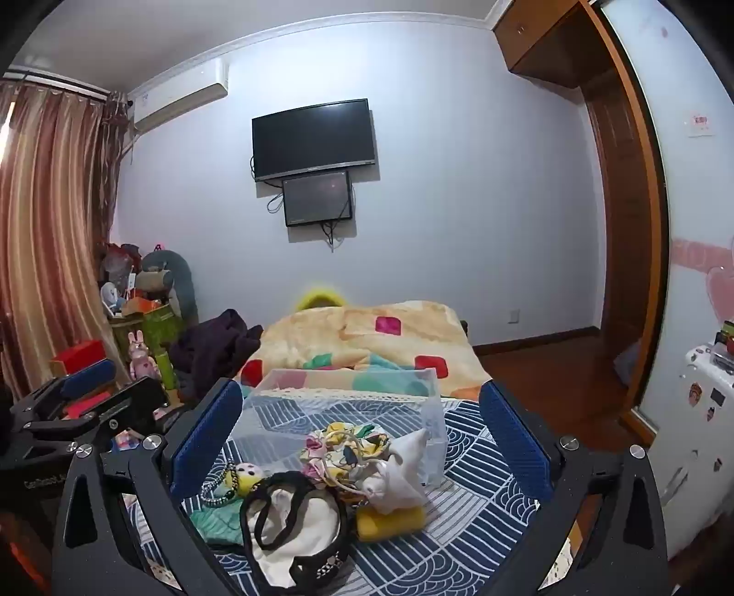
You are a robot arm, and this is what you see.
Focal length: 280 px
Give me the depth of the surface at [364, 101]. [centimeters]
Depth: 136.2 cm.
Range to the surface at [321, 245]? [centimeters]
Approximately 166.1 cm.
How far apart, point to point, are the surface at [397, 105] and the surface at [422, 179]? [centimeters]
Around 51.4 cm.
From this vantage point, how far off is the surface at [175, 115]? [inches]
Its depth is about 56.7 in.
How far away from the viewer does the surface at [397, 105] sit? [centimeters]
About 142.1 cm.
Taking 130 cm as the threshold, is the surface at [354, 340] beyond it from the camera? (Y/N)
N
